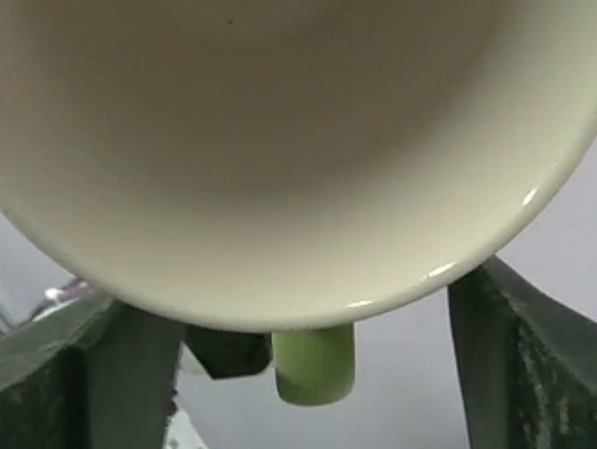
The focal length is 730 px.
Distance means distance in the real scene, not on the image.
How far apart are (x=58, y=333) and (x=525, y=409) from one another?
0.060 m

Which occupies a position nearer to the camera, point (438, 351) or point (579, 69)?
point (579, 69)

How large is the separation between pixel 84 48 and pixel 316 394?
7.2cm

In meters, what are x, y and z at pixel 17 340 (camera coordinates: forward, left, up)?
(0.099, 0.037, -0.015)

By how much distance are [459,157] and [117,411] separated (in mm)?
61

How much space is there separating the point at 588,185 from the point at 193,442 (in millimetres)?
471

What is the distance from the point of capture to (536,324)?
0.096 meters

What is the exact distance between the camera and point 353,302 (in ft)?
0.312

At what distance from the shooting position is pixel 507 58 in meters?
0.105

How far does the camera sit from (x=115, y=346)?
0.345 ft

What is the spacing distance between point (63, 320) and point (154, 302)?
0.018 m

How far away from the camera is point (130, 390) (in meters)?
0.113

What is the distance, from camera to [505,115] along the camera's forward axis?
103 millimetres

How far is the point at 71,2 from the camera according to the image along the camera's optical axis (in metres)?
0.116

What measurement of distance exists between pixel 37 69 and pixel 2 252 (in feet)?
2.559

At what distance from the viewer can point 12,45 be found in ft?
0.334

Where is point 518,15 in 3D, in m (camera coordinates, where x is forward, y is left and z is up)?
(0.104, -0.033, 0.031)

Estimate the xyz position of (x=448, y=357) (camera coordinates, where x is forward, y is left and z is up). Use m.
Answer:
(0.820, -0.169, -0.148)

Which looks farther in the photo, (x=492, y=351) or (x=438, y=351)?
(x=438, y=351)

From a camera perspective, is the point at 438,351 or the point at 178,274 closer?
the point at 178,274

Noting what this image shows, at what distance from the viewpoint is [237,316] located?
0.095 meters
